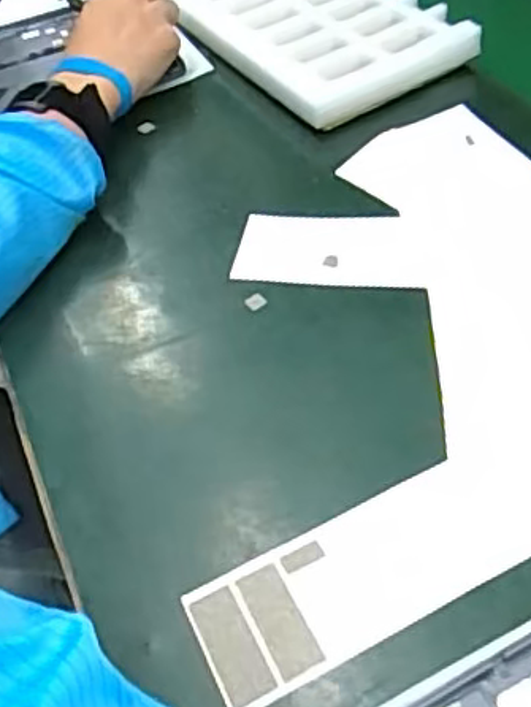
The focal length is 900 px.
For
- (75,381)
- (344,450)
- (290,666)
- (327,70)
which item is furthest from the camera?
(327,70)

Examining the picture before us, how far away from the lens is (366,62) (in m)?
0.623

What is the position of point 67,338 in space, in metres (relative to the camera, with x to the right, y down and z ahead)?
(-0.114, -0.010, 0.517)

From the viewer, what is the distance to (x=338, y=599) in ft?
1.312

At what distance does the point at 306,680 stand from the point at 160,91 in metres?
0.467

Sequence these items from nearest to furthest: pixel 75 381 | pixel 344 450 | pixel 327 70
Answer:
pixel 344 450 → pixel 75 381 → pixel 327 70

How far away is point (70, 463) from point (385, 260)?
213mm

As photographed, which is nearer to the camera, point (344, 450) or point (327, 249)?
point (344, 450)

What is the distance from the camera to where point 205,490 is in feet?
1.432

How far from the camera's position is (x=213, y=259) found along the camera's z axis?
21.38 inches

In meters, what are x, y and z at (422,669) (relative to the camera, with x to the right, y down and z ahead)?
(0.061, 0.120, 0.369)

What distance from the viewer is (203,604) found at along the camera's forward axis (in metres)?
0.403

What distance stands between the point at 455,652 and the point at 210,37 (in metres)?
0.493

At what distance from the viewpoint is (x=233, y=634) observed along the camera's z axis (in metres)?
0.393

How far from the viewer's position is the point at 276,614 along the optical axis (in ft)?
1.300

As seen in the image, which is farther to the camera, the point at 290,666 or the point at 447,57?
the point at 447,57

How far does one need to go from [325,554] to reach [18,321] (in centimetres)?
23.6

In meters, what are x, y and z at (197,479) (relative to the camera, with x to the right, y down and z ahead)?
(-0.033, 0.058, 0.441)

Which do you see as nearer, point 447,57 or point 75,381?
point 75,381

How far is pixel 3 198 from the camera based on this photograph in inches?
20.23

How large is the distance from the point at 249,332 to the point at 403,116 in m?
0.216

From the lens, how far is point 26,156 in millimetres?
538

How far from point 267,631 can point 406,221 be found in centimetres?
26.5
